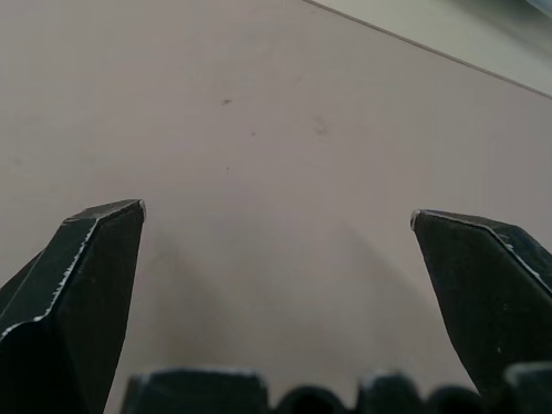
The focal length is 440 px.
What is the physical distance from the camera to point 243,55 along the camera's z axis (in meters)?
0.174

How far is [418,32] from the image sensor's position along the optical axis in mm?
227

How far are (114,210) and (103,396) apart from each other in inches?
1.31

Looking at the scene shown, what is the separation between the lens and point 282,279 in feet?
0.426

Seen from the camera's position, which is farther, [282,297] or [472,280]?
[282,297]

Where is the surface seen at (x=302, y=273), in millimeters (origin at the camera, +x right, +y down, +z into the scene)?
(8, 20, 132)

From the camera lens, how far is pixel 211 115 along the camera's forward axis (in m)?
0.156

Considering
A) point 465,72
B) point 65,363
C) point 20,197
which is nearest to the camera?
point 65,363

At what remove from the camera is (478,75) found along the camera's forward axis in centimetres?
23.2

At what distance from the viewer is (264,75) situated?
0.566 ft

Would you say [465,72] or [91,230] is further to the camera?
[465,72]

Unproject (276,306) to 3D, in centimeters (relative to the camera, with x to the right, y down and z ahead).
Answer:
(0.0, 2.8, 12.5)

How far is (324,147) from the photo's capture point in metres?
0.165

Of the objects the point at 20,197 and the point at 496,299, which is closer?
the point at 496,299

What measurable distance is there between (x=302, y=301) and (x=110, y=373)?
0.213 ft

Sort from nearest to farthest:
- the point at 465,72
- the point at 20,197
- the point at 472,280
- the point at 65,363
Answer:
the point at 65,363 → the point at 472,280 → the point at 20,197 → the point at 465,72

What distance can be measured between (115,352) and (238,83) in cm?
11.7

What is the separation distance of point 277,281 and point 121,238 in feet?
0.191

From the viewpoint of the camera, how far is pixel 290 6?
19.8 cm

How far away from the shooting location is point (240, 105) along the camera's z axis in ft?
0.532

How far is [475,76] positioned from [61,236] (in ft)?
0.738

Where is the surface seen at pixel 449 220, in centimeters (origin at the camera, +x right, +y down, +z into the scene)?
(3.5, 0.3, 9.0)

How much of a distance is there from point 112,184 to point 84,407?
0.077m
